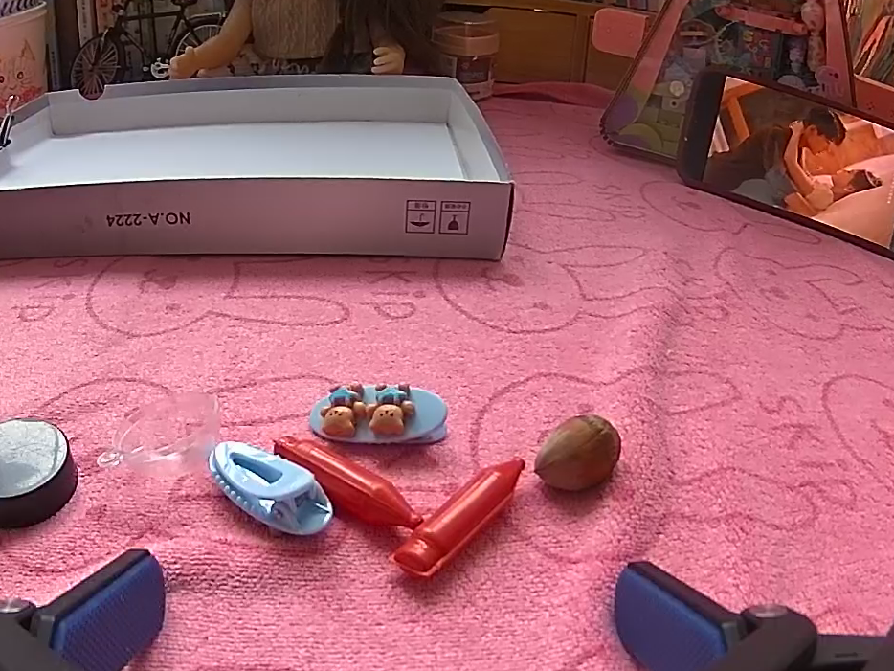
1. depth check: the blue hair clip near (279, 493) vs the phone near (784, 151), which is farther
The phone.
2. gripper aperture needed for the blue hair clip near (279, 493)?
About 1.6 cm.
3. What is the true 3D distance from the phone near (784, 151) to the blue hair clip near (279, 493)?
About 37.8 cm.
